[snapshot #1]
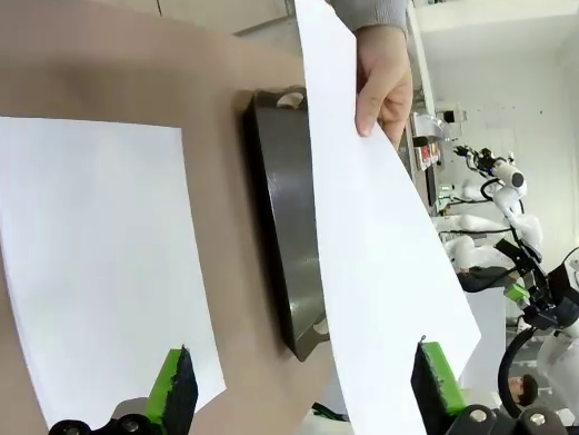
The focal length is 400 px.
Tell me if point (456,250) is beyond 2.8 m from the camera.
Nope.
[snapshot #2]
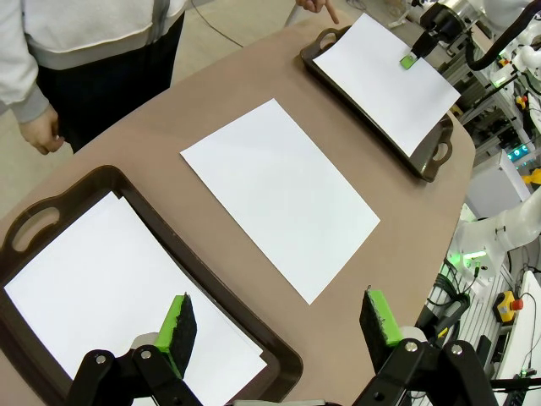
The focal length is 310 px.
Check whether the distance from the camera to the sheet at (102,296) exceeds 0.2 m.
Yep.
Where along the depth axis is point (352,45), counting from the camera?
0.6 m.
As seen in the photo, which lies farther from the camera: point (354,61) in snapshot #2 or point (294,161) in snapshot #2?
Point (354,61) in snapshot #2.
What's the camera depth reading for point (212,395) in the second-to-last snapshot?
0.4 m.
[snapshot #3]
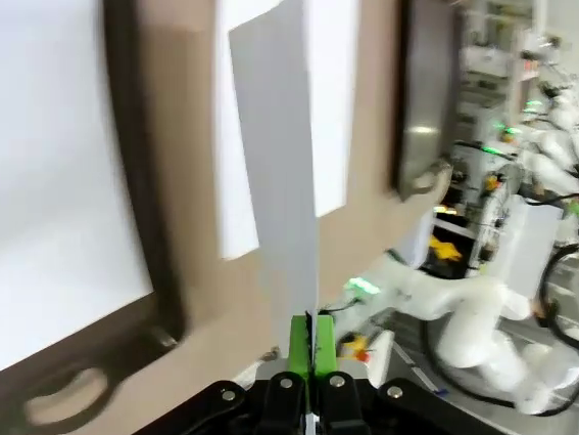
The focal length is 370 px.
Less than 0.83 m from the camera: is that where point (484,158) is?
Nope.
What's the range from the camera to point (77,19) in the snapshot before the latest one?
0.3 m.
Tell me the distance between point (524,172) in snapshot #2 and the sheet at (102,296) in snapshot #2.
2.7 m.
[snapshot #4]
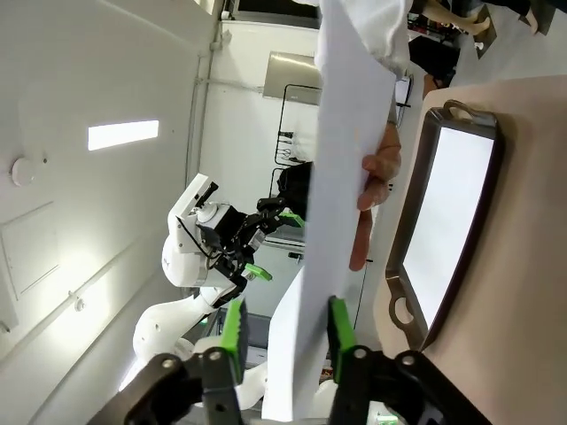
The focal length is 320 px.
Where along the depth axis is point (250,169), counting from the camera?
4.1 m.
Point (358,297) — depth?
4.6 m.
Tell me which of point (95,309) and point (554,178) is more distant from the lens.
Point (95,309).
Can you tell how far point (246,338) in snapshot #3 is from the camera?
0.5 m.
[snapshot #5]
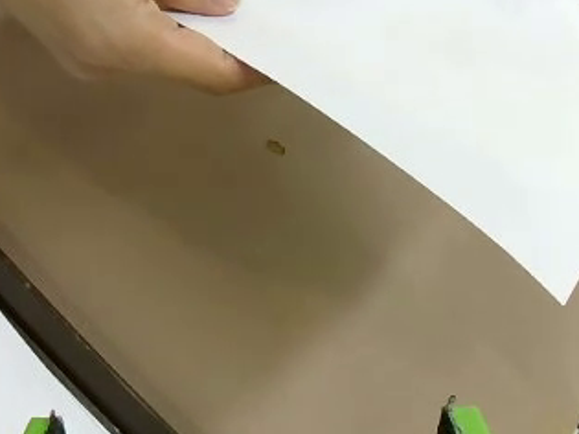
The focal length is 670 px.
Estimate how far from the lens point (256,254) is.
0.5 m.
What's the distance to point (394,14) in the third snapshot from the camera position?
0.5 m.
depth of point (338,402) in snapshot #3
0.1 m.
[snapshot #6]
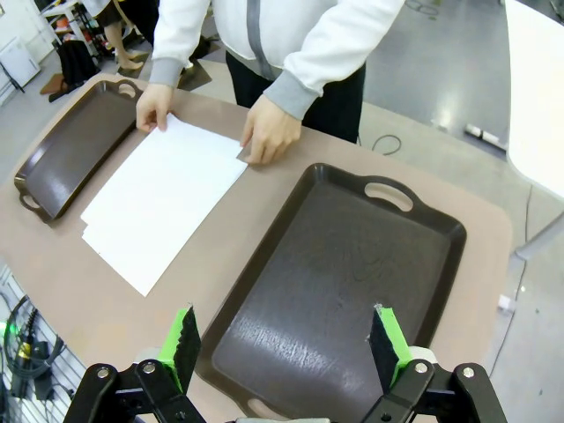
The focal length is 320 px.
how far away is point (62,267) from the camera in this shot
0.5 m.
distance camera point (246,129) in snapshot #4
3.9 m.
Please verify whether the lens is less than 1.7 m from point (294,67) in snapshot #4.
Nope.
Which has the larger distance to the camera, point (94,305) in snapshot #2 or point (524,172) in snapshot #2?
Point (524,172) in snapshot #2.
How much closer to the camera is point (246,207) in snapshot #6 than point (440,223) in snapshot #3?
1.8 m.
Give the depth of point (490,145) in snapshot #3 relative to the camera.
2.0 m.
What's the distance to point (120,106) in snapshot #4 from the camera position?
2.4 m.
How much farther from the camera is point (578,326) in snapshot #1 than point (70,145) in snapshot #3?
0.3 m.
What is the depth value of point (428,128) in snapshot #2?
0.6 m.
